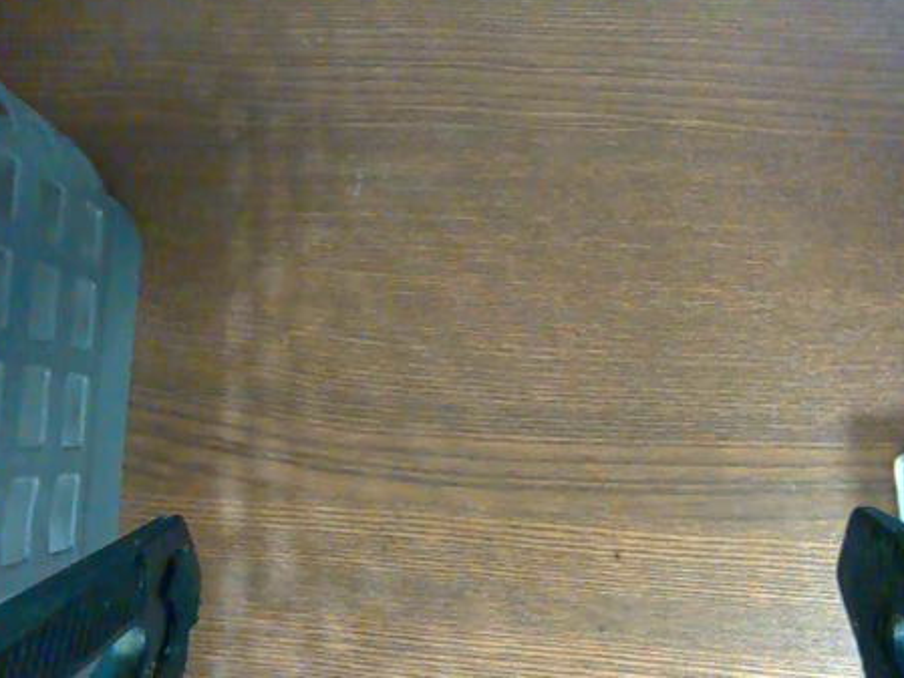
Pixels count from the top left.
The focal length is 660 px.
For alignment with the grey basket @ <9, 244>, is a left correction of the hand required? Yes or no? Yes.
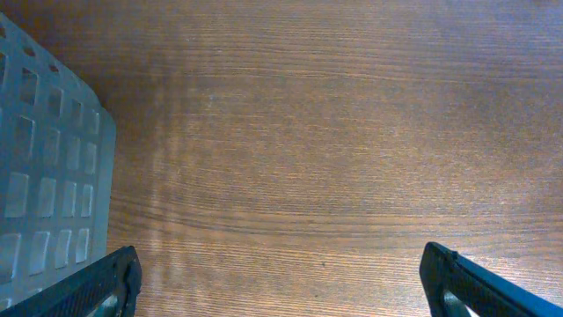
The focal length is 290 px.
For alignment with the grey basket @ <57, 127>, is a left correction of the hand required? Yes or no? Yes.
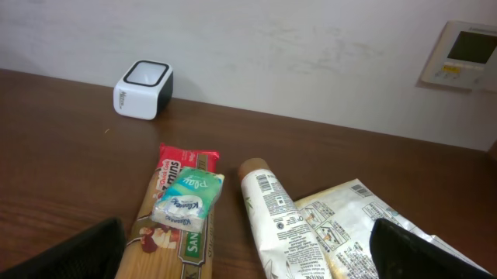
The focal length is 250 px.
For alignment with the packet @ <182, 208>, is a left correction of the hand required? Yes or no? Yes.
